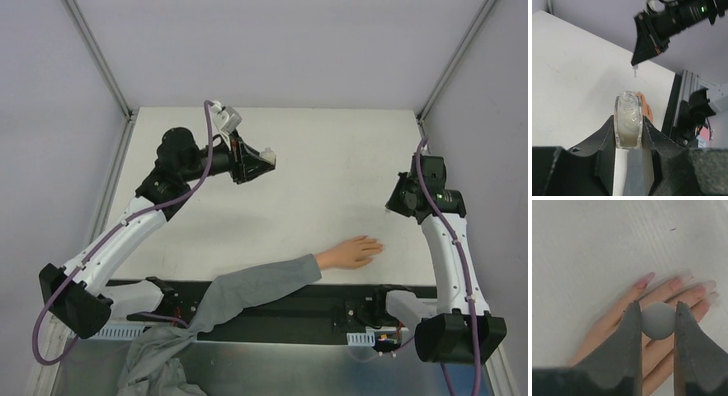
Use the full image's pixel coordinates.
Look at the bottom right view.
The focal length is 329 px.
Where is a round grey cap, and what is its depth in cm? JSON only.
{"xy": [658, 322], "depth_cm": 13.6}
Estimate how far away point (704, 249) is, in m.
0.30
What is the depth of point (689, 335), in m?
0.10
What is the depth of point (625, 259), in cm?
31.3
